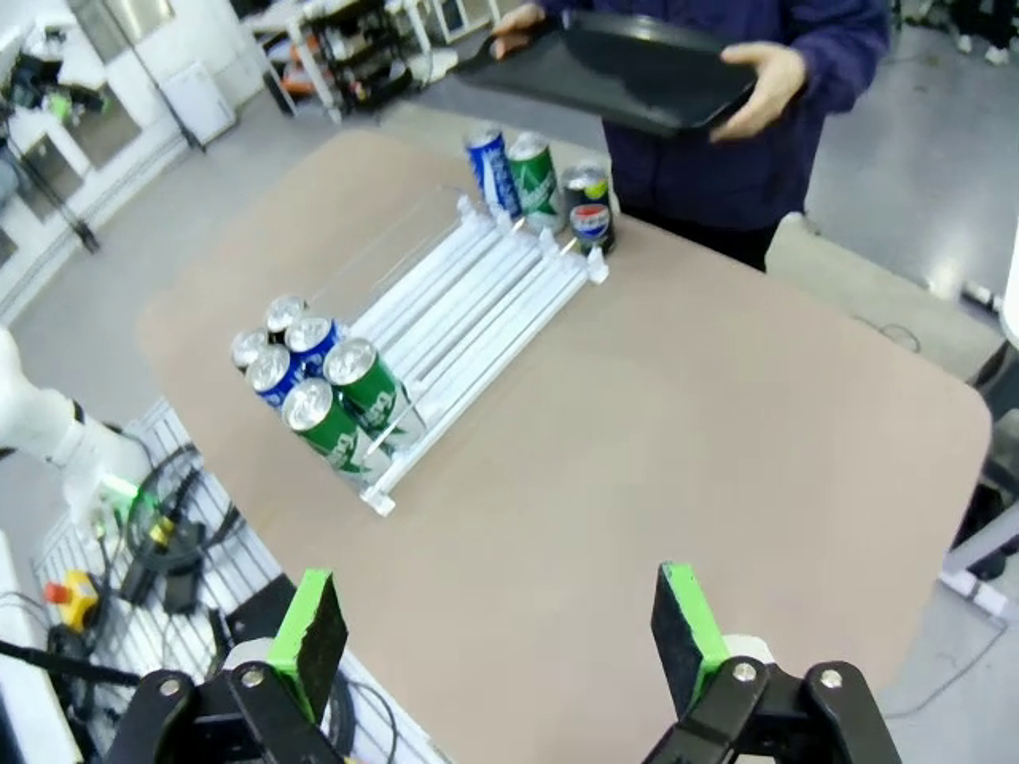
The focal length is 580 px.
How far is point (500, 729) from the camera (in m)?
0.438
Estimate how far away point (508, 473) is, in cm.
56.5
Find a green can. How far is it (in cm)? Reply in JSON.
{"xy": [532, 167], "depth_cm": 63.7}
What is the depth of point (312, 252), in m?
0.846
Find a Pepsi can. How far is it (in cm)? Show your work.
Position in the image: (585, 182)
Opposite edges: (567, 213), (610, 205)
Apparent size = √((610 - 567)² + (213 - 205)²) = 44 px
Real size ≈ 4.9 cm
Depth = focal length · real size / apparent size = 580 · 4.9 / 44 = 64.6 cm
